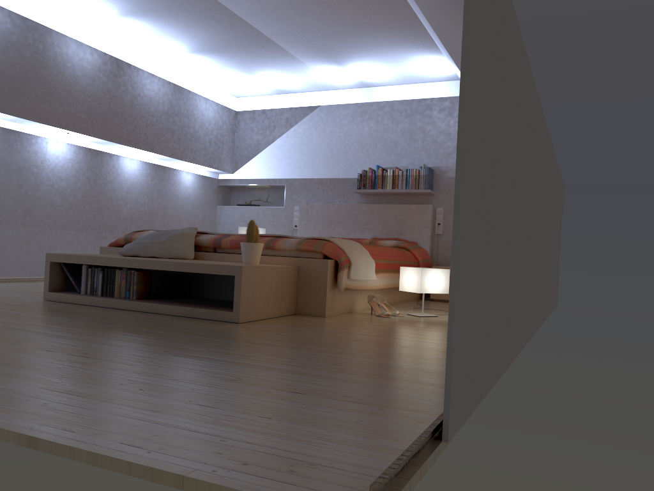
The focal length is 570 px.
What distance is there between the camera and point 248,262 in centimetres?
344

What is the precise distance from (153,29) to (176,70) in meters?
1.12

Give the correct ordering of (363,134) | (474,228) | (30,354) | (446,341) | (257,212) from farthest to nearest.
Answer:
(257,212), (363,134), (446,341), (30,354), (474,228)

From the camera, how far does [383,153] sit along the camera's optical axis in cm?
659

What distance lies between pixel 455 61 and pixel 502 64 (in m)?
3.55

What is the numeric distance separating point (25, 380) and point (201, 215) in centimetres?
577

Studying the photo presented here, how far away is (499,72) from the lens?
1.66 m

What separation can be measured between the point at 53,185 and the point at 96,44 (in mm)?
1385

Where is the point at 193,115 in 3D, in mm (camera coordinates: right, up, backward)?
(-1570, 1532, -6676)

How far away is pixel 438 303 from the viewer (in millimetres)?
5045

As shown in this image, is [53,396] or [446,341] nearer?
[53,396]

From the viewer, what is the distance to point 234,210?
743cm

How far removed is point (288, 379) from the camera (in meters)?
1.76

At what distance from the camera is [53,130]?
16.8ft

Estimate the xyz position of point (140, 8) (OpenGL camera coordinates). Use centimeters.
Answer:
(-158, 200, -480)

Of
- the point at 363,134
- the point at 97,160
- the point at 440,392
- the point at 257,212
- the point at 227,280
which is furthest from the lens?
the point at 257,212

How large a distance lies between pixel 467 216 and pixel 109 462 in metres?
0.90

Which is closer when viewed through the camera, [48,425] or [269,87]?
[48,425]

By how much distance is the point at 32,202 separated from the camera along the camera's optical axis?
5.04m

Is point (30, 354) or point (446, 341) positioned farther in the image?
point (446, 341)

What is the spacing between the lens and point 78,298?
3.50 metres

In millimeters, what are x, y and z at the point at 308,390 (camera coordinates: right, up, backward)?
(-52, -417, -1625)

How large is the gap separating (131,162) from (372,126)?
2745 mm
